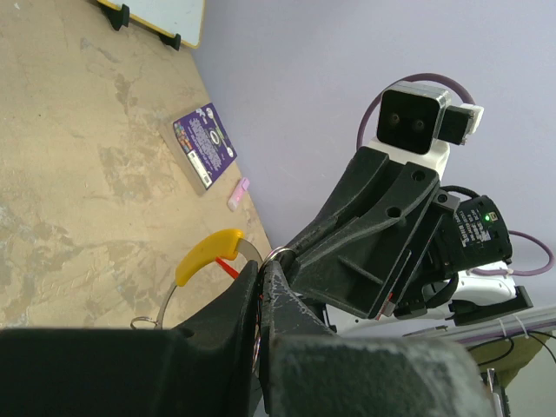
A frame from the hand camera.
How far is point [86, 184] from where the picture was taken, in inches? Point [86, 184] sits 15.6 in from the camera.
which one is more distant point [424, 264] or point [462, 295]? Between point [424, 264] and point [462, 295], the greater distance from the camera belongs to point [462, 295].
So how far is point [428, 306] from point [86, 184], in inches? The distance from point [428, 306] to point [86, 184] is 16.1 in.
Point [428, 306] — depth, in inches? The distance between the camera and point [428, 306] comes out to 13.9 in.
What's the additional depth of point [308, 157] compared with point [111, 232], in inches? The difference in camera distance, point [308, 157] minus point [111, 232], is 15.4 in.
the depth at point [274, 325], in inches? The estimated depth of point [274, 325] from the camera is 3.1 in.
